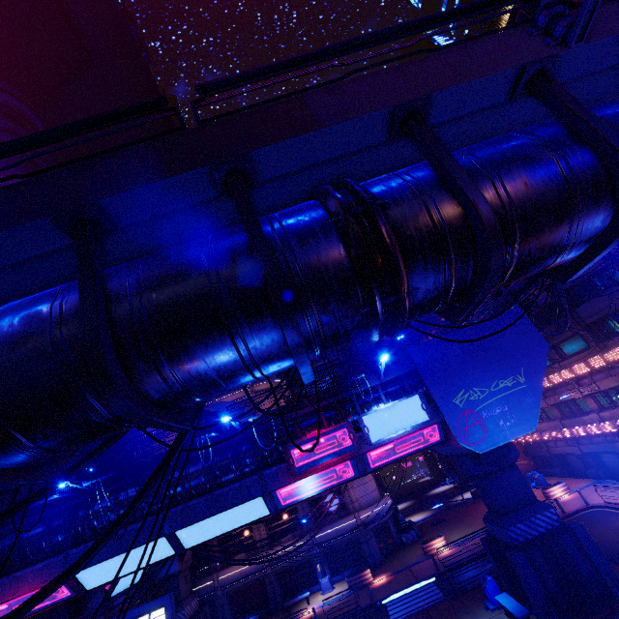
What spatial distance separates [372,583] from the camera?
26.2m

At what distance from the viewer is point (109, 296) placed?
2803mm

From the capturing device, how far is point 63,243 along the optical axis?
10.4 ft

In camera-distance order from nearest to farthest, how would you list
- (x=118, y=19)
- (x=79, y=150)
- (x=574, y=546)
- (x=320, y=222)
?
1. (x=320, y=222)
2. (x=574, y=546)
3. (x=118, y=19)
4. (x=79, y=150)

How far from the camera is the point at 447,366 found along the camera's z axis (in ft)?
56.6

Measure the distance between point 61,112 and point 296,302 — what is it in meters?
65.0

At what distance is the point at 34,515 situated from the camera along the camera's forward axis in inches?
622

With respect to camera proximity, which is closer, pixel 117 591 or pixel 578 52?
pixel 578 52

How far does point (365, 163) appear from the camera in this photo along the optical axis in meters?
3.76

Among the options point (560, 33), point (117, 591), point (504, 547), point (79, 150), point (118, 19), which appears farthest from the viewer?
point (79, 150)

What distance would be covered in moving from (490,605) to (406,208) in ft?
78.0

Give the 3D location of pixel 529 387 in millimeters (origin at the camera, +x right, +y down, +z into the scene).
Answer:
(11642, 4119, 16375)

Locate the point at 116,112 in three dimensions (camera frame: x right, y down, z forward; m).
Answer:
(-2.46, -2.51, 3.95)

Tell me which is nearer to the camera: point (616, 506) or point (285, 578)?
point (616, 506)

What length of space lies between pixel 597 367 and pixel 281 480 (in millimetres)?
25738

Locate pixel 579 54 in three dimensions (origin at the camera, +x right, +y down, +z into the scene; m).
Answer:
(2.99, -2.82, 3.43)

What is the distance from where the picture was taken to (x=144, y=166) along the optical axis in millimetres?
3076

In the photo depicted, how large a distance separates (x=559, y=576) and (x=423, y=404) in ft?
32.2

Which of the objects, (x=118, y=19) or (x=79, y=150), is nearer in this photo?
(x=118, y=19)

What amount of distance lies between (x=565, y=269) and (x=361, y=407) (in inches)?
572

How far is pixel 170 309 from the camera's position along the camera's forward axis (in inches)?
108

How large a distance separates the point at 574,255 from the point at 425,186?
212 centimetres

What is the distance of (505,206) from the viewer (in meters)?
2.98
